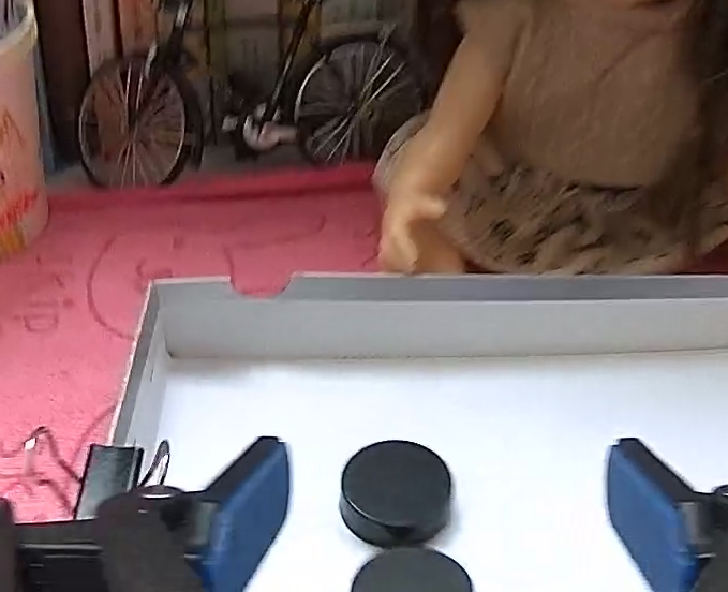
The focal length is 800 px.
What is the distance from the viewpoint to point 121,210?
35.8 centimetres

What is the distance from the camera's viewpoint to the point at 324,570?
8.58 inches

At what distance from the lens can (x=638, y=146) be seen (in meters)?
0.307

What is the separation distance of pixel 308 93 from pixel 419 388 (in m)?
0.167

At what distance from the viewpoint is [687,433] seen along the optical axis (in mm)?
259

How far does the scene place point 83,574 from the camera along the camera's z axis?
3.56 inches

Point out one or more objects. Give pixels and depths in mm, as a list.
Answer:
- binder clip (103,462): 202 mm
- model bicycle (246,99): 372 mm
- shallow white box (676,312): 279 mm
- doll (620,37): 283 mm

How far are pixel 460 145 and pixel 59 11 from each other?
205 millimetres

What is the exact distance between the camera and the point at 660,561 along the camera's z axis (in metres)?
0.103

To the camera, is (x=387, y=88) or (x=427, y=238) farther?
(x=387, y=88)

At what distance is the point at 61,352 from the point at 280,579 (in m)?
0.128

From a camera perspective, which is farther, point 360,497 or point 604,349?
point 604,349

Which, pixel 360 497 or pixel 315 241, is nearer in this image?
pixel 360 497

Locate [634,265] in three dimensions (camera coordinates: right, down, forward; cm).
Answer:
(11.3, -1.3, 32.4)

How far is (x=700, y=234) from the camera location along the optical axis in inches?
12.50

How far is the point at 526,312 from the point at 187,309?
0.117 metres

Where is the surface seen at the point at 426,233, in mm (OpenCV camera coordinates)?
(22, -22, 286)

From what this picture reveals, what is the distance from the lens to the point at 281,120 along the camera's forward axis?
37.6 cm
